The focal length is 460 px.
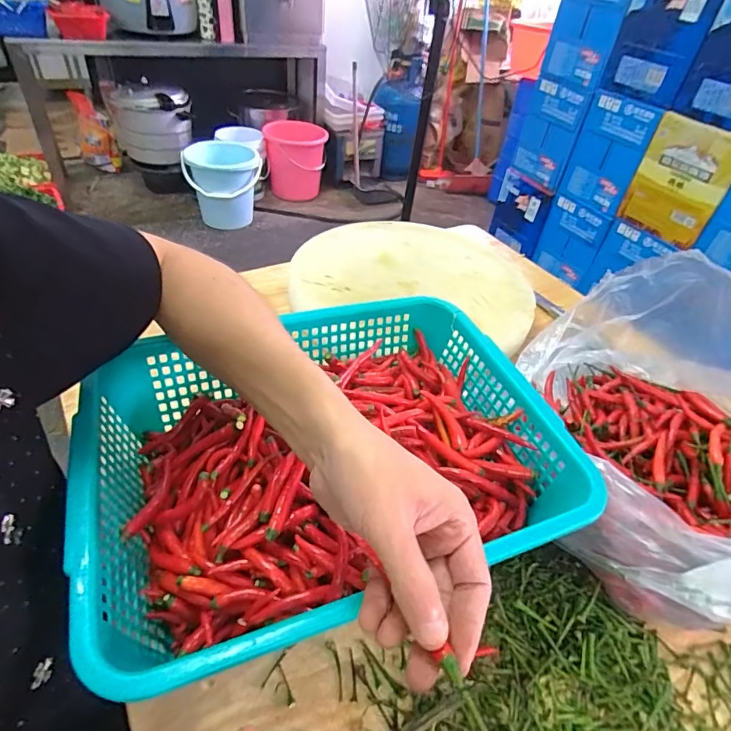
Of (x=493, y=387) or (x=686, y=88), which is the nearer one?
(x=493, y=387)

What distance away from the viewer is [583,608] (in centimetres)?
39.3

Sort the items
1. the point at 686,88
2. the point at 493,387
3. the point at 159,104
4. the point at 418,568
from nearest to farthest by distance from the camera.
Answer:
the point at 418,568, the point at 493,387, the point at 686,88, the point at 159,104

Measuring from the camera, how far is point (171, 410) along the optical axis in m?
0.483

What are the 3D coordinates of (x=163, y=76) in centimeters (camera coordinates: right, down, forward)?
(-100.9, -144.6, 232.3)

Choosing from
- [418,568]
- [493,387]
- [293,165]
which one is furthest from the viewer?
[293,165]

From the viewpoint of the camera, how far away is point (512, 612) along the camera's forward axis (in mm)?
396

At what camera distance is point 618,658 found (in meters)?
0.371

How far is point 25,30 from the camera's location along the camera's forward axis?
1.863 m

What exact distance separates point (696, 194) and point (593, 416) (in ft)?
3.185

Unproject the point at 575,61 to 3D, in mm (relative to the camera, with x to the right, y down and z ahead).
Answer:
(607, -878, 1342)

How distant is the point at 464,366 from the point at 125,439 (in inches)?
13.65

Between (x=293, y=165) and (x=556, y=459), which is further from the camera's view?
(x=293, y=165)

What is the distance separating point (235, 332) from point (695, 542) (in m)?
0.375

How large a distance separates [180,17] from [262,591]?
2689 mm

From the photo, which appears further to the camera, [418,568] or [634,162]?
[634,162]

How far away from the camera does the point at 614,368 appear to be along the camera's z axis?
0.553 m

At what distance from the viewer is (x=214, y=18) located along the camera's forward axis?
2.196m

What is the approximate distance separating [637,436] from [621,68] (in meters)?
1.198

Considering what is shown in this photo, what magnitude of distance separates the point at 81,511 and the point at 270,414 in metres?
0.142

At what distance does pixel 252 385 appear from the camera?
33.8cm

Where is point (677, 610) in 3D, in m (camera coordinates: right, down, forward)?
(0.254, 0.199, 0.378)

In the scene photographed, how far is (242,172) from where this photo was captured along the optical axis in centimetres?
224.0
